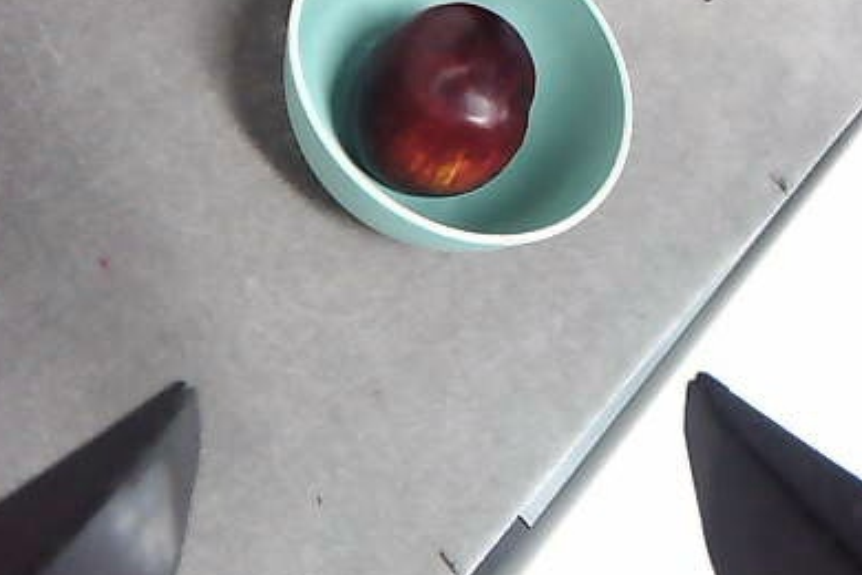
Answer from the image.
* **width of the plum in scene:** 53 millimeters
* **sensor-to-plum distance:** 315 millimeters
